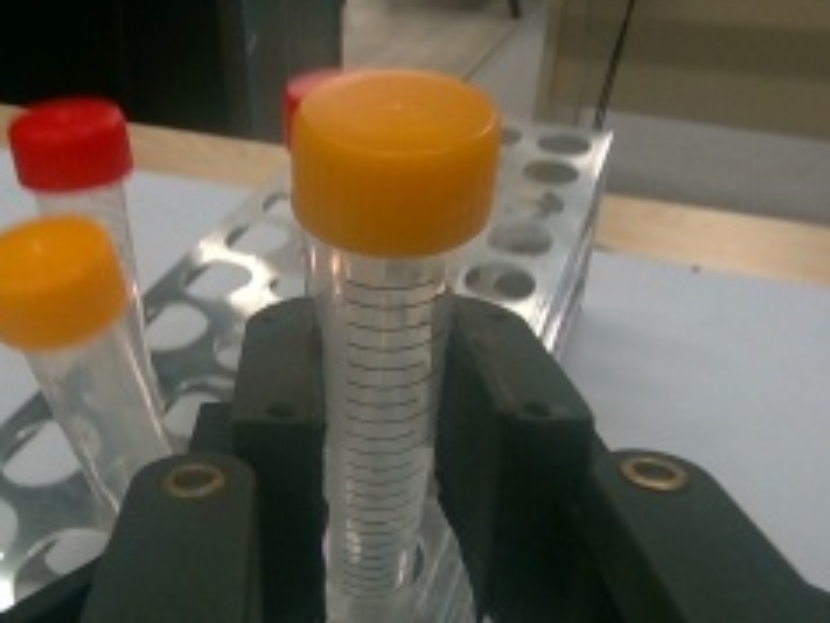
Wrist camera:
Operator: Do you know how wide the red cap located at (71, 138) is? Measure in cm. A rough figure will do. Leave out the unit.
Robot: 2
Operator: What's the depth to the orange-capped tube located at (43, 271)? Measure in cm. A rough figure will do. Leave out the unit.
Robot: 11
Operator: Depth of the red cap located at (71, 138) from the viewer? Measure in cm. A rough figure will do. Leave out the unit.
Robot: 13
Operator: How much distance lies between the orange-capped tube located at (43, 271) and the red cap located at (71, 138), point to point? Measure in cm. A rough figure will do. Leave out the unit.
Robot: 4
